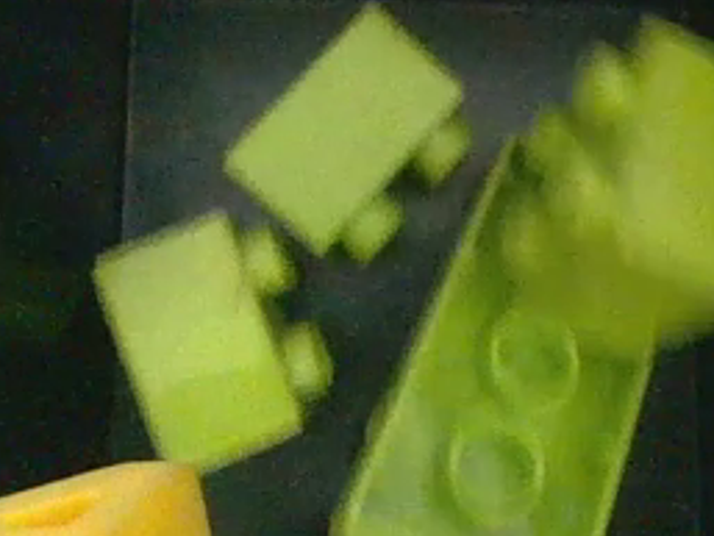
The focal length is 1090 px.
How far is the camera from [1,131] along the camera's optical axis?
138 mm

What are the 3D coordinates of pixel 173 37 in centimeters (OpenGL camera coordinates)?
(-3.1, 3.9, -19.1)

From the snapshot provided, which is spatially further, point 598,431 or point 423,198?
point 423,198

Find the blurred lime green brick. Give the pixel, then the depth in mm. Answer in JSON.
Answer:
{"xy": [648, 184], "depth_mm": 132}

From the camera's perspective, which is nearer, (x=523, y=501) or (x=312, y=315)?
(x=523, y=501)

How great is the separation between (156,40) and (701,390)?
0.11 metres

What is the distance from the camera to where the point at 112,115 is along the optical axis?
18.4 centimetres

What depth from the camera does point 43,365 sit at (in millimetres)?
158

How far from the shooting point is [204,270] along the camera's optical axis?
16.0 centimetres

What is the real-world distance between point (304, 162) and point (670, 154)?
0.05 metres

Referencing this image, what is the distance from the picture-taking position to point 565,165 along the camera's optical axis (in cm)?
13.8

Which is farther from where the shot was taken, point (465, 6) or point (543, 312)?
point (465, 6)

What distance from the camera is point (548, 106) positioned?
7.37 inches

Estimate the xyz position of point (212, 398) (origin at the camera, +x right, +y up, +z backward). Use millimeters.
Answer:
(-19, -17, -159)

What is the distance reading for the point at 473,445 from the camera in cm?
15.9

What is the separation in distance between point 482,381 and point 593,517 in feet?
0.08

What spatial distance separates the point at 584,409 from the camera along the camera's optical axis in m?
0.16

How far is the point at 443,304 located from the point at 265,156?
0.03 meters
